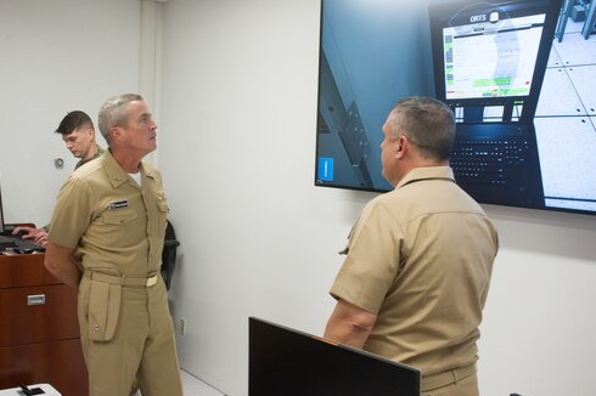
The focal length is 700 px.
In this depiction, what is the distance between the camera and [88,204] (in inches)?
108

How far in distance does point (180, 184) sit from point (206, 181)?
14.0 inches

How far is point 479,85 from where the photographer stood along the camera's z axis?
263 cm

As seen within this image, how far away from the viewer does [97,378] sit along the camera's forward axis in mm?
2767

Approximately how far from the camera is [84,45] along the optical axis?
485 centimetres

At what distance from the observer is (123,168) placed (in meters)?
2.87

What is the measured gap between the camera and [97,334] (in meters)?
2.72

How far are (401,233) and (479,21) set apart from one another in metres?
1.22

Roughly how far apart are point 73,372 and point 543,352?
2.31m

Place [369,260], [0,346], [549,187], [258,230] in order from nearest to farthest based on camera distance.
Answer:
[369,260] → [549,187] → [0,346] → [258,230]

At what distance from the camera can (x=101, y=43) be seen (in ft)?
16.1

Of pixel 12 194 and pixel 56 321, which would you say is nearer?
pixel 56 321

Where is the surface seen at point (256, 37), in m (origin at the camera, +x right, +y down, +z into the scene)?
(-0.25, -0.95, 4.10)

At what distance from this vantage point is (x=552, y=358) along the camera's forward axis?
8.36ft

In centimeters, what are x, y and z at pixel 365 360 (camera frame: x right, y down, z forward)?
(12, 28, 121)

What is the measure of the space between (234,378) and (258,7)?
87.8 inches

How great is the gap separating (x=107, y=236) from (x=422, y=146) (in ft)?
4.71

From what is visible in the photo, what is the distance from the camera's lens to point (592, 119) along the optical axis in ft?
7.64

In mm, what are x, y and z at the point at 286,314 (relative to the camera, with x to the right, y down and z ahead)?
(-65, 647, 3878)

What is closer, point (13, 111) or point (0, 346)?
point (0, 346)

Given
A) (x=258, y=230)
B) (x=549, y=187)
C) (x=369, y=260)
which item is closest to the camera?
(x=369, y=260)

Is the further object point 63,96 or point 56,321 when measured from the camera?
point 63,96

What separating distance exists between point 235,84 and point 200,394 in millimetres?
1931
